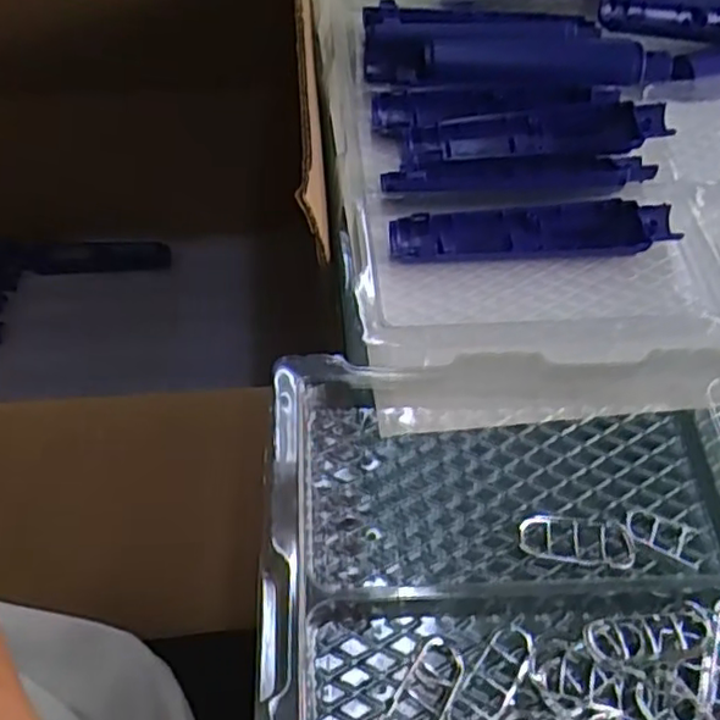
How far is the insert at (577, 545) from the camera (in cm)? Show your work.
Endpoints: (518, 536), (636, 549)
Real size ~ 5.5 cm
Size in pixels = sqrt((636 - 518)**2 + (549 - 536)**2) = 119 px
Focal length ~ 750 px
Distance = focal length * real size / size in pixels = 750 * 5.5 / 119 = 34.7 cm
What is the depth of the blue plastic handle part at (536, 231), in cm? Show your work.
Endpoints: (388, 244), (683, 235)
Real size ~ 17.7 cm
Size in pixels = sqrt((683 - 388)**2 + (244 - 235)**2) = 295 px
Distance = focal length * real size / size in pixels = 750 * 17.7 / 295 = 45.0 cm
